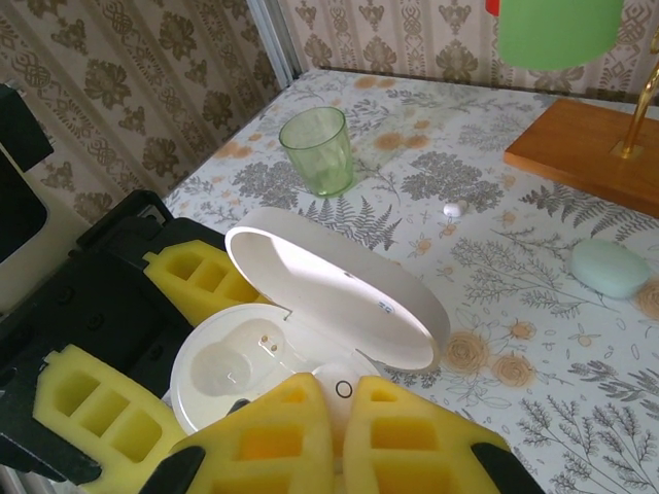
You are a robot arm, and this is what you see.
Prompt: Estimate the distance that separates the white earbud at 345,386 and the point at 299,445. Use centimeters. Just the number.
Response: 1.7

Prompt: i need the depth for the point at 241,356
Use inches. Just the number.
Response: 4.1

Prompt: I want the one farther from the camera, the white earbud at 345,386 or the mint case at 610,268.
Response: mint case

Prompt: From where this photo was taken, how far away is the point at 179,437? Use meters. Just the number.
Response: 0.101

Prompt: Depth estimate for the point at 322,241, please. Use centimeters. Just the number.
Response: 8.7

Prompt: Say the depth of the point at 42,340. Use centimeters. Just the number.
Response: 11.8

